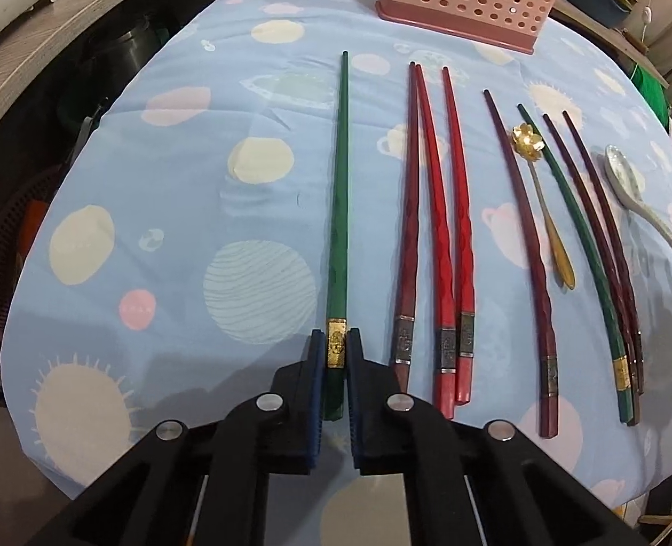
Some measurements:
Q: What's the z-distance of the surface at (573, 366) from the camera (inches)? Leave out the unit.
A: 5.2
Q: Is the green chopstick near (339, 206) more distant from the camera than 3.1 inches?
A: Yes.
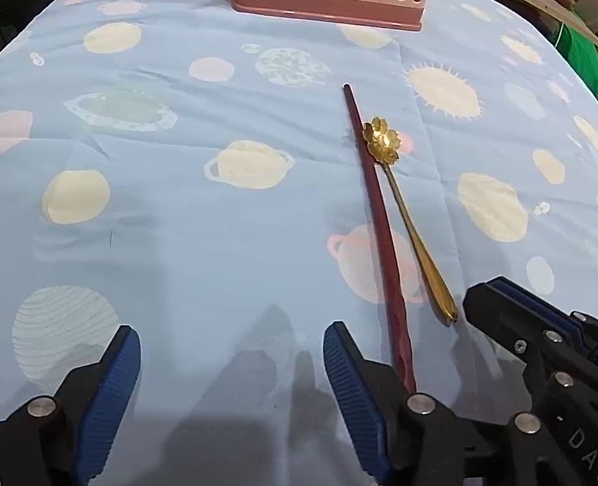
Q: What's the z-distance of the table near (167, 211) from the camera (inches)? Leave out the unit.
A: 6.6
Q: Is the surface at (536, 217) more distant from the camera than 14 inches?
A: No.
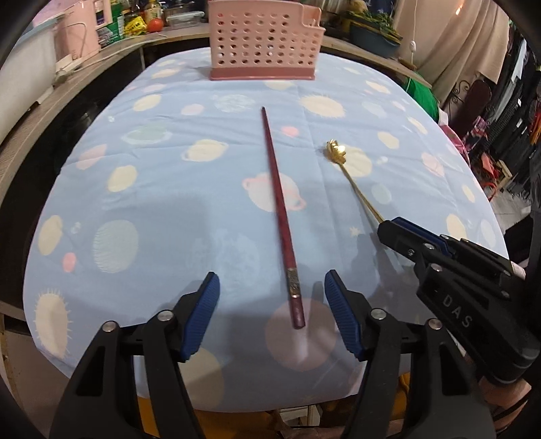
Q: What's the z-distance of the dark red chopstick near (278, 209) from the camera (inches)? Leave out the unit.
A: 6.3
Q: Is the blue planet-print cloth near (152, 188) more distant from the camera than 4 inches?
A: Yes.
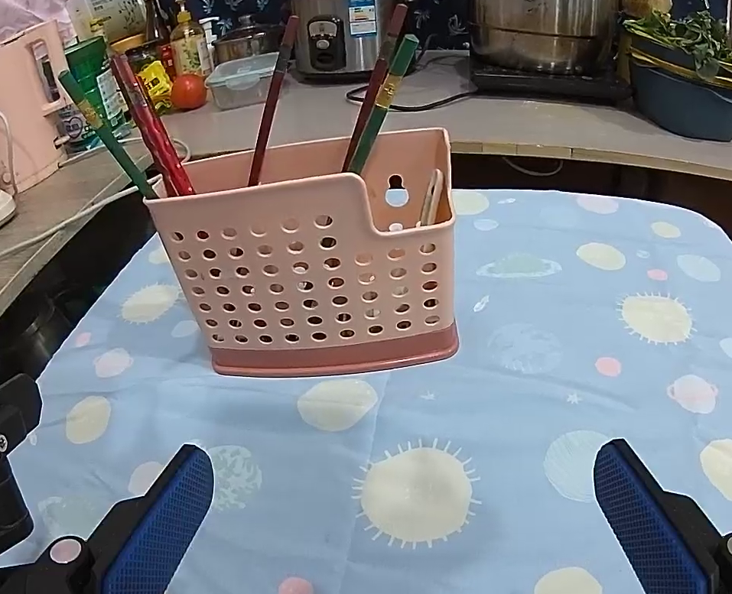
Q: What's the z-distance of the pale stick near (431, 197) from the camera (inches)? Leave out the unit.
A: 12.1
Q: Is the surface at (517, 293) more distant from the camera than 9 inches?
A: Yes.
